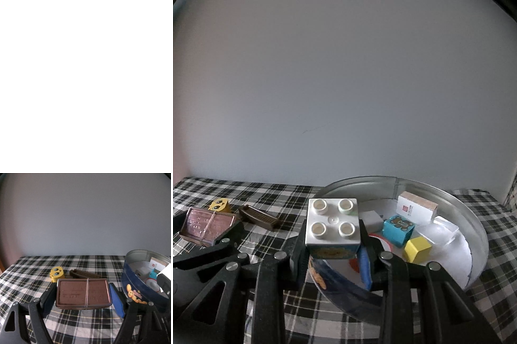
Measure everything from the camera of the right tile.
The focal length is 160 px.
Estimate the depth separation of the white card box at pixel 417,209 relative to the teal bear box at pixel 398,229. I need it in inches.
2.0
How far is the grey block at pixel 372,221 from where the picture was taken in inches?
9.6
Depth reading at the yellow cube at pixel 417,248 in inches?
6.9
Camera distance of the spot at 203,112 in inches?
13.7
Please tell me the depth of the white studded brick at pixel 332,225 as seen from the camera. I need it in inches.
3.5
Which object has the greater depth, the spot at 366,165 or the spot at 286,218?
spot at 366,165
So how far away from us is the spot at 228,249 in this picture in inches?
3.4
